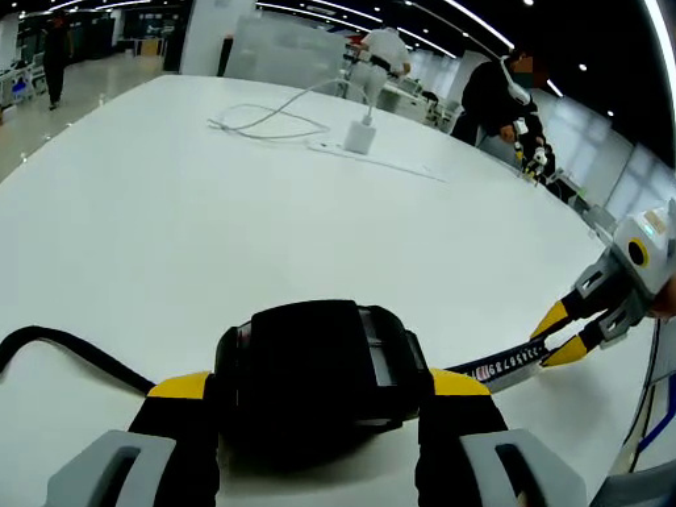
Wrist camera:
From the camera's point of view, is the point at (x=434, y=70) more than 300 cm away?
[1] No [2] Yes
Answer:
2
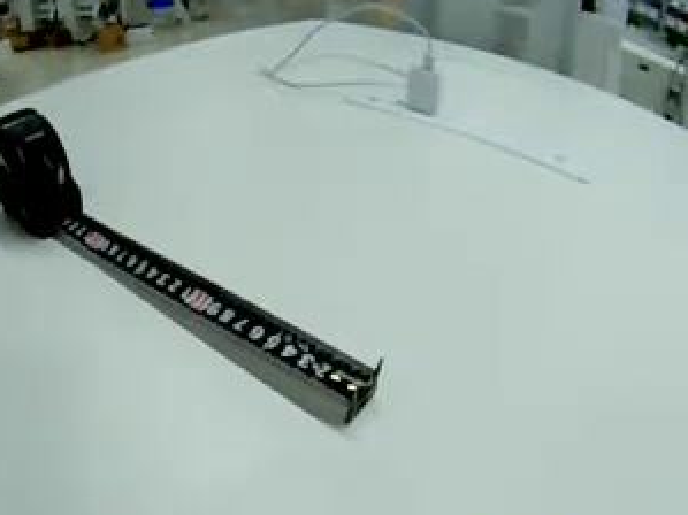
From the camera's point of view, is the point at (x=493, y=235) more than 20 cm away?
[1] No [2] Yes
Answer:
2
